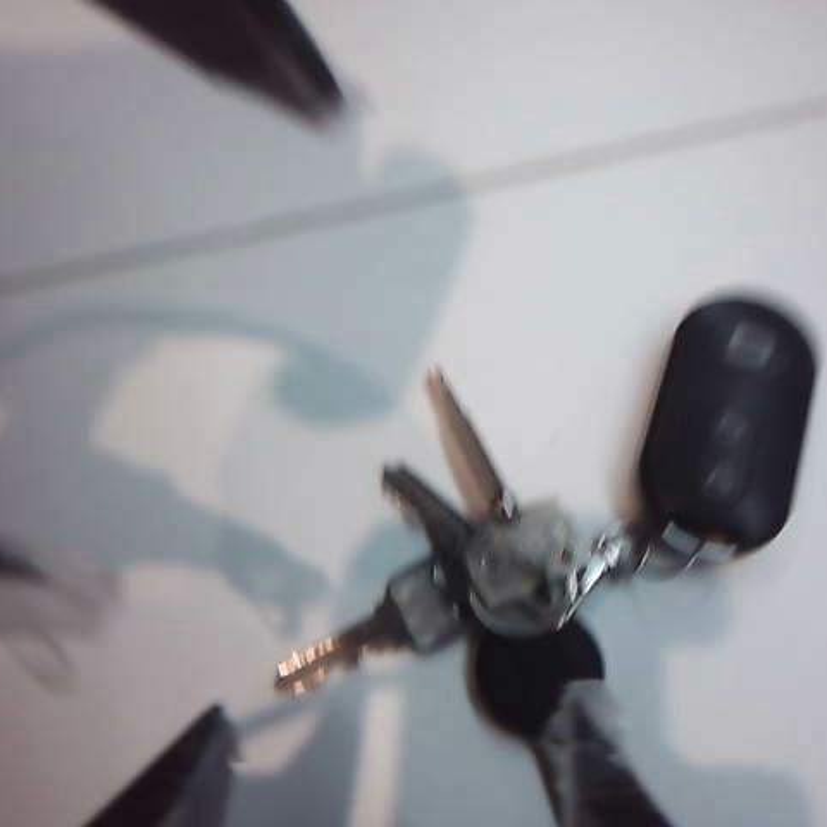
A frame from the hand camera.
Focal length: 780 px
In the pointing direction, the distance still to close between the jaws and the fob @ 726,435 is 8.8 centimeters.
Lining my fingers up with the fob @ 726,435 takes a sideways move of 6.4 centimeters right.
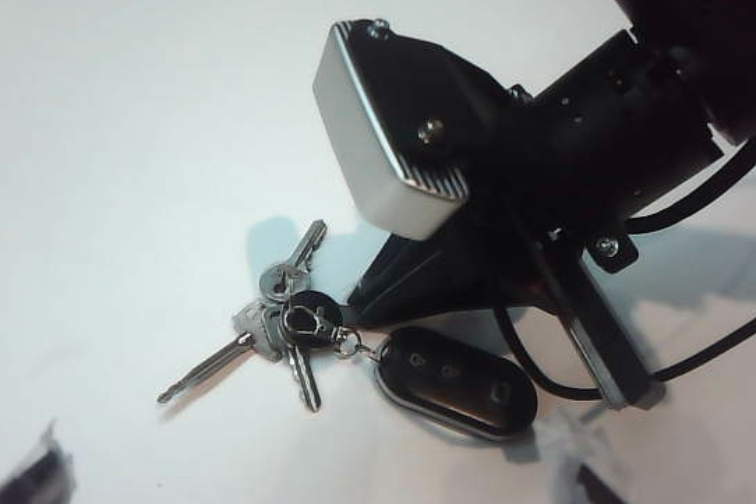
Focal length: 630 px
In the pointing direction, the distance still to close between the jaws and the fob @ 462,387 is 13.2 centimeters.
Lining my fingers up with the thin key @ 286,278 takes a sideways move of 3.0 centimeters left.
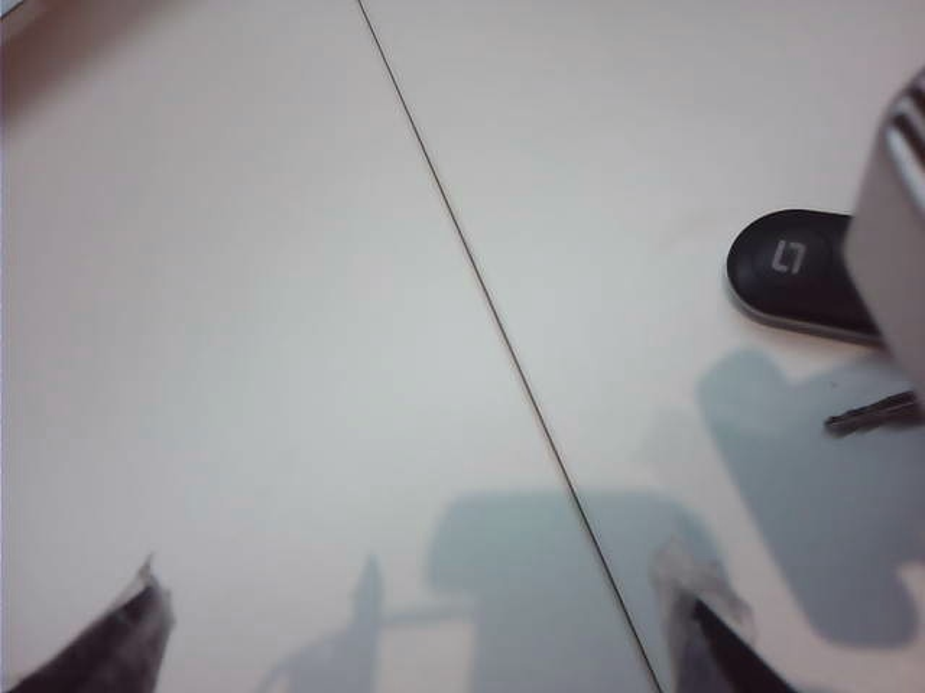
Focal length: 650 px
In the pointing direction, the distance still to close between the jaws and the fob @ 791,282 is 11.0 centimeters.
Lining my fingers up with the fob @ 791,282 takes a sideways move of 9.9 centimeters right.
